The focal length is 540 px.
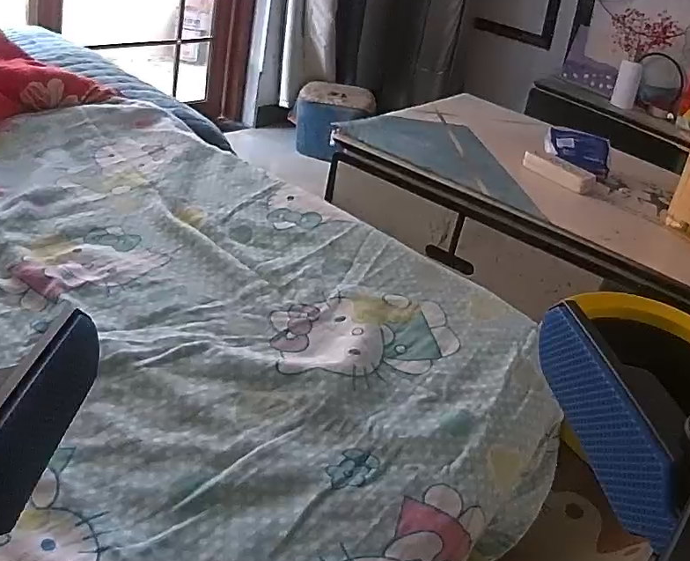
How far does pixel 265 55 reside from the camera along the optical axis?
80.93 inches

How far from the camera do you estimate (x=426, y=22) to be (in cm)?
224.8

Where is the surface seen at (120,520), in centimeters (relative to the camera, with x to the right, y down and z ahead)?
(-9.4, 10.9, 20.6)

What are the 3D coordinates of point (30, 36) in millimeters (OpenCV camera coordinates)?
(-837, -610, 1151)

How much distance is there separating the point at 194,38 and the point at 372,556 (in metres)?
2.165

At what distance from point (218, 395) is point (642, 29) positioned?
232.0cm

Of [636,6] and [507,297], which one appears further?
[636,6]

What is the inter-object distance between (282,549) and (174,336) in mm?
144

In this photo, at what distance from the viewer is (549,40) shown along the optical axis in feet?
7.435

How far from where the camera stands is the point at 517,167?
1099mm

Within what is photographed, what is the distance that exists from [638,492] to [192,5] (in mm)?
2221

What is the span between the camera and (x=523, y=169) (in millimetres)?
1094

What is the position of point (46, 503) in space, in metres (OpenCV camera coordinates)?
(-0.127, 0.106, 0.200)

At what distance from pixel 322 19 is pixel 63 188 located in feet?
5.851

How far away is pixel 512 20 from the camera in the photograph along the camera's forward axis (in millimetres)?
2334

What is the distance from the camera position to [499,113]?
4.734 ft

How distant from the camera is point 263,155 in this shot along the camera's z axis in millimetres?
2049

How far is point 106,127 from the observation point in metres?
0.523

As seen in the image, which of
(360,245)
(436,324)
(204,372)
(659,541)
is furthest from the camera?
(360,245)

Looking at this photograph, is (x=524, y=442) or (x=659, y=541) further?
(x=524, y=442)

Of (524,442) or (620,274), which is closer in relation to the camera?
(524,442)

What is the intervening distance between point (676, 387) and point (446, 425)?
15.53 inches

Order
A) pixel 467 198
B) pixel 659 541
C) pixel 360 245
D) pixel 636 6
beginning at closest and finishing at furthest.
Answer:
pixel 659 541, pixel 360 245, pixel 467 198, pixel 636 6
